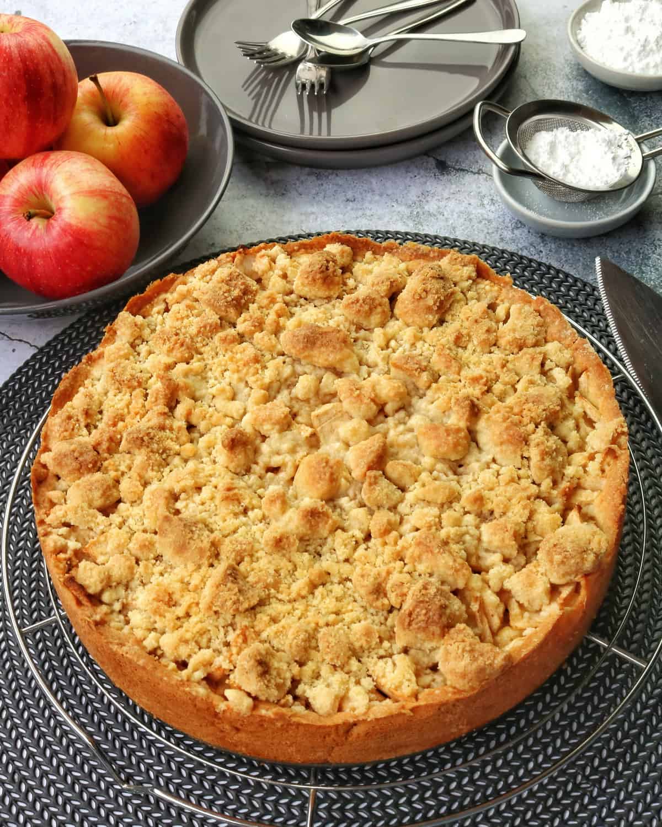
Q1. Estimate how far from the lens the point at (x=599, y=86) is. Roughly is fine.
A1. Roughly 788 millimeters.

Q2. Estimate how far from the lens the red apple @ (x=130, y=132) is. Roughly is fine.
A2. Roughly 679 millimeters.

Q3. Estimate how far from the lens the gray ceramic bowl @ (x=570, y=213) is. Roughly is fine.
A3. Roughly 718 millimeters.

